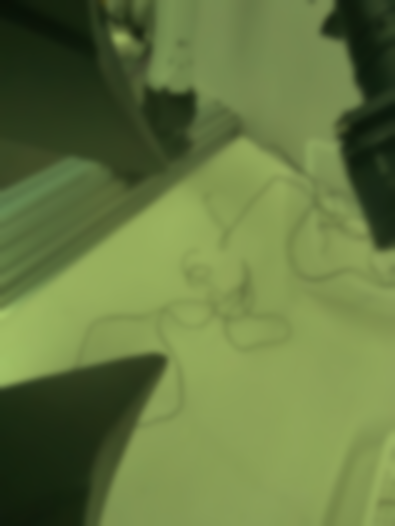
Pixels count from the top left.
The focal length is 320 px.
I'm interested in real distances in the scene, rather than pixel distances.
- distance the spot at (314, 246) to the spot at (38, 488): 18.7 inches
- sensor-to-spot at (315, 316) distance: 21.5 inches
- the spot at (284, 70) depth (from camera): 27.4 inches
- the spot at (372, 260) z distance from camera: 26.0 inches
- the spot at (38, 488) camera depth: 2.4 inches
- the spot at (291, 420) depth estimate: 17.2 inches
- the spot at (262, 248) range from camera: 23.4 inches
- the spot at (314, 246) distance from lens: 19.0 inches
